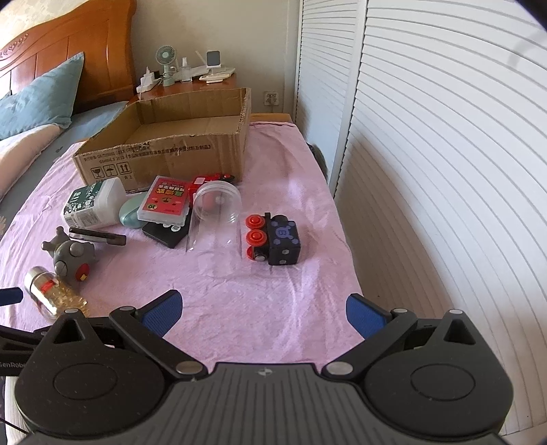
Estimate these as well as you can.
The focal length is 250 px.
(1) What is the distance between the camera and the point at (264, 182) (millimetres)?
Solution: 341 millimetres.
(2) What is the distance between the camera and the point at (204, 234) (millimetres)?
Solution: 276 millimetres.
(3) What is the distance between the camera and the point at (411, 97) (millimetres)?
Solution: 342 millimetres.
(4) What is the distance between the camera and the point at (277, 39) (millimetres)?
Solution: 1039 millimetres.
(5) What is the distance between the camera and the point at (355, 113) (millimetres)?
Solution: 565 millimetres.
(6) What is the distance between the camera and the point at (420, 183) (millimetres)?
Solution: 368 millimetres.
